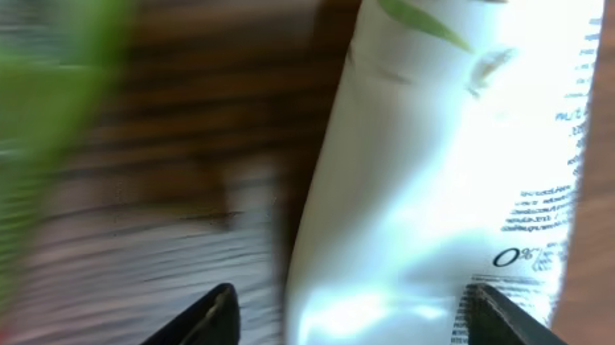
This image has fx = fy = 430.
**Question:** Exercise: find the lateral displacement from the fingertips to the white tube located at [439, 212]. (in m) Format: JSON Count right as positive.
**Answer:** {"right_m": 0.020}

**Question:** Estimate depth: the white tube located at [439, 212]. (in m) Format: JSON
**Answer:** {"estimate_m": 0.098}

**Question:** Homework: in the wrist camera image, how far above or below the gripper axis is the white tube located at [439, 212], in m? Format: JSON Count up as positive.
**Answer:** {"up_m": 0.018}

